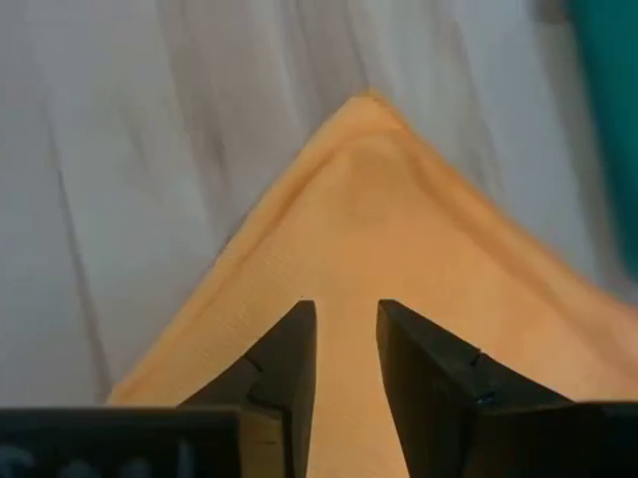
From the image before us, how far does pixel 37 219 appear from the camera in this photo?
13.8 cm

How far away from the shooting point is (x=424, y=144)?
190mm

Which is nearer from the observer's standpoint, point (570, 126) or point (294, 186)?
point (294, 186)

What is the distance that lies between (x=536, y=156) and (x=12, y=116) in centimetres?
22.0

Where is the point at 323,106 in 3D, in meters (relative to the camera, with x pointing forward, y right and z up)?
(0.178, 0.002, 0.054)

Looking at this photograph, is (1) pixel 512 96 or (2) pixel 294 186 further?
(1) pixel 512 96

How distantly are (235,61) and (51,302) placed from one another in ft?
0.361

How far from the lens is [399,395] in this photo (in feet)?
0.291

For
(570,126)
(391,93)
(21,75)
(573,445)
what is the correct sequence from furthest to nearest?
1. (570,126)
2. (391,93)
3. (21,75)
4. (573,445)

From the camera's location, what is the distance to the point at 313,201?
0.168 m

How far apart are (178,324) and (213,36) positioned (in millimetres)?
111

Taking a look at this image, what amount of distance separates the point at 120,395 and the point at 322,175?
0.348 ft

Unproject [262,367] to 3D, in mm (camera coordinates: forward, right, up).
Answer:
(69, -9, -21)

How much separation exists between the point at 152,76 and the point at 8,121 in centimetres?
5.0

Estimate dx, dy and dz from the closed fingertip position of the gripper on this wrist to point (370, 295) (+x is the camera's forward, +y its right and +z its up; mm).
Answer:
(61, 13, -3)

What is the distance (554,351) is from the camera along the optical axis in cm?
19.5

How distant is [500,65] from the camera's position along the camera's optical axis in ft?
0.696

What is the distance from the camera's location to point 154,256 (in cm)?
14.9

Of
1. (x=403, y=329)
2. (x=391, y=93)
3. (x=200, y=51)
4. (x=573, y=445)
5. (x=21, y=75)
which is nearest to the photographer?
(x=573, y=445)

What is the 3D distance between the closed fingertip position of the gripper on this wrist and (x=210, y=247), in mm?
67

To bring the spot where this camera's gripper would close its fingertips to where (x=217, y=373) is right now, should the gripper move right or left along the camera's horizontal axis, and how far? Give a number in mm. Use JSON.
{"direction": "left", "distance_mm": 42}

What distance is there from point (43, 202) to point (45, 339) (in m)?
0.045

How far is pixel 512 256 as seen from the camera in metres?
0.194

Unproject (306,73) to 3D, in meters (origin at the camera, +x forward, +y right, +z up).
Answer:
(0.178, -0.005, 0.068)

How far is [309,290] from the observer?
162 millimetres

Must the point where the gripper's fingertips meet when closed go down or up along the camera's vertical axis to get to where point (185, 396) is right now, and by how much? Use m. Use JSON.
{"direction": "down", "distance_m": 0.034}

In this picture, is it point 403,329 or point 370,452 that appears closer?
point 403,329
